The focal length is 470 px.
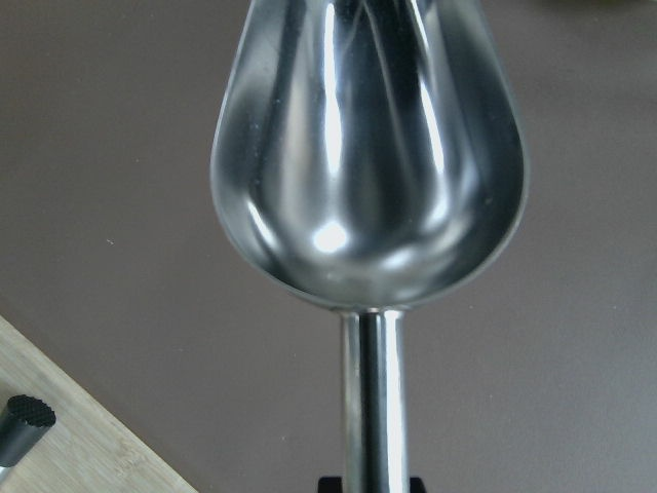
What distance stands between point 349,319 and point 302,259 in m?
0.028

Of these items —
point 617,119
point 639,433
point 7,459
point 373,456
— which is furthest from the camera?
point 617,119

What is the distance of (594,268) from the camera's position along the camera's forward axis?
13.08 inches

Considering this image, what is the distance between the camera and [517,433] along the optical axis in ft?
1.046

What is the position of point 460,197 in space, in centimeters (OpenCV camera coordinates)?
(3.8, -1.4, 13.9)

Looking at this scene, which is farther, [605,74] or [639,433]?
[605,74]

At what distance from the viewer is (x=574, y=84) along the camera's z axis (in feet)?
1.159

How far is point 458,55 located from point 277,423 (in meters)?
0.258

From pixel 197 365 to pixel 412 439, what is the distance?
15.7cm

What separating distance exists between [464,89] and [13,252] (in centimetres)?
34.9

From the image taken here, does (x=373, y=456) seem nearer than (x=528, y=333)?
Yes

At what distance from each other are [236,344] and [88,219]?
0.147m

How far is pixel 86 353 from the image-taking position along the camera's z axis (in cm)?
34.1

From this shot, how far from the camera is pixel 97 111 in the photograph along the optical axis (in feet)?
1.211

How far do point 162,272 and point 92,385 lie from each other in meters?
0.093

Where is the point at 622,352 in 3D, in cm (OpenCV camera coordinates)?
(20.0, 7.4, 32.3)

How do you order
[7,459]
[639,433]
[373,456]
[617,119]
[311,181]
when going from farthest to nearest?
[617,119] > [639,433] > [7,459] > [311,181] > [373,456]

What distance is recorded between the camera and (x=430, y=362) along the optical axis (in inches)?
12.93

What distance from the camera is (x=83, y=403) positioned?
32.3 centimetres

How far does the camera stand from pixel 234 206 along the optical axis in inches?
5.51

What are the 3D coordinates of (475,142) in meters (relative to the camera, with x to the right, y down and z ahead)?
(0.045, -0.031, 0.145)

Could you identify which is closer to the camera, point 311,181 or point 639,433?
point 311,181

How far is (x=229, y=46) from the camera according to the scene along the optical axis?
1.218ft
